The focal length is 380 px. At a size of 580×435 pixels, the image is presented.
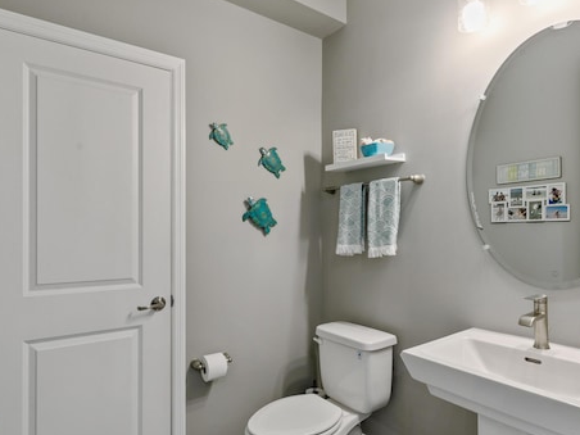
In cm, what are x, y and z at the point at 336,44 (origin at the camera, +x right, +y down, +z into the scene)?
(29, -108, 243)

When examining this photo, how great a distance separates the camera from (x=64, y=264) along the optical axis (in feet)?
5.21

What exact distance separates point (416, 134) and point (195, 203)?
3.87ft

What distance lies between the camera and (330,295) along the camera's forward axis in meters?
2.39

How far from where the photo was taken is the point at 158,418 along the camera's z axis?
5.79 feet

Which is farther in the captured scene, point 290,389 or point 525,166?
point 290,389

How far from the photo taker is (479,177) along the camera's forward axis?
1664 mm

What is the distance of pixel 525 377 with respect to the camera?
1.32 meters

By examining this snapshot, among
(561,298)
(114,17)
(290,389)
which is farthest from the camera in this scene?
(290,389)

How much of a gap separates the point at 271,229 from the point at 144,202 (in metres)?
0.74

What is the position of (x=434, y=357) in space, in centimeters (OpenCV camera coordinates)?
(52, 50, 132)

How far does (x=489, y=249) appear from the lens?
5.26 ft

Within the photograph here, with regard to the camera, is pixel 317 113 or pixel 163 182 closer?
pixel 163 182

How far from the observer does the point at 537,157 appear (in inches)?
58.7

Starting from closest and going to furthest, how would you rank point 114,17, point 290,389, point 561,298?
point 561,298
point 114,17
point 290,389

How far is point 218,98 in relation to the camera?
2.07 m

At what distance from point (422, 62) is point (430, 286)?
111 centimetres

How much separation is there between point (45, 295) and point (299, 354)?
142cm

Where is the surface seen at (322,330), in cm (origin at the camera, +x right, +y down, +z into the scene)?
(18, 63, 205)

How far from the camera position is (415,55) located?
1950 mm

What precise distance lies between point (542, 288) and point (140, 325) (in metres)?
1.72

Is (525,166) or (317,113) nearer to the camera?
(525,166)

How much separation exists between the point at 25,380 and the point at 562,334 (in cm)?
210
